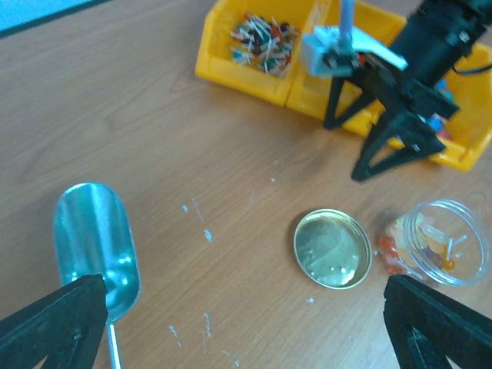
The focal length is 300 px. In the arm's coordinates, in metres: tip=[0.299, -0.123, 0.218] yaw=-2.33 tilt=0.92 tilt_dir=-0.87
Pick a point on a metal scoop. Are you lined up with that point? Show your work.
Metal scoop: pixel (91, 224)
Going straight down, the gripper lands at: (214, 326)
Error right in the image ≈ -0.108 m
Error up in the image ≈ 0.074 m
Image right, in the arm's axes = (cos(yaw), sin(yaw)) = (cos(-2.33), sin(-2.33)) = (-0.688, -0.725)
Image up, in the arm's axes = (-sin(yaw), cos(yaw)) = (0.725, -0.688)
Move = error right × image right + error up × image up = -0.108 × (-0.688, -0.725) + 0.074 × (0.725, -0.688) = (0.128, 0.027) m
Target = tip + move = (0.299, -0.123) + (0.128, 0.027) = (0.427, -0.096) m
Distance to move = √(0.128² + 0.027²) = 0.131 m
Lined up (within 0.02 m)? 0.131 ≥ 0.02, so no
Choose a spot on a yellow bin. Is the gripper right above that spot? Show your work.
Yellow bin: pixel (297, 91)
Going straight down, the gripper lands at: (214, 326)
Error right in the image ≈ 0.088 m
Error up in the image ≈ 0.260 m
Image right, in the arm's axes = (cos(yaw), sin(yaw)) = (cos(-2.33), sin(-2.33)) = (-0.688, -0.725)
Image up, in the arm's axes = (-sin(yaw), cos(yaw)) = (0.725, -0.688)
Move = error right × image right + error up × image up = 0.088 × (-0.688, -0.725) + 0.260 × (0.725, -0.688) = (0.128, -0.243) m
Target = tip + move = (0.299, -0.123) + (0.128, -0.243) = (0.427, -0.366) m
Distance to move = √(0.128² + (-0.243)²) = 0.275 m
Lined up (within 0.02 m)? 0.275 ≥ 0.02, so no
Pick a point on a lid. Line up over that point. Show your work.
Lid: pixel (332, 245)
Going straight down, the gripper lands at: (214, 326)
Error right in the image ≈ 0.124 m
Error up in the image ≈ 0.081 m
Image right, in the arm's axes = (cos(yaw), sin(yaw)) = (cos(-2.33), sin(-2.33)) = (-0.688, -0.725)
Image up, in the arm's axes = (-sin(yaw), cos(yaw)) = (0.725, -0.688)
Move = error right × image right + error up × image up = 0.124 × (-0.688, -0.725) + 0.081 × (0.725, -0.688) = (-0.027, -0.146) m
Target = tip + move = (0.299, -0.123) + (-0.027, -0.146) = (0.272, -0.269) m
Distance to move = √((-0.027)² + (-0.146)²) = 0.148 m
Lined up before moving (within 0.02 m)? 0.148 ≥ 0.02, so no
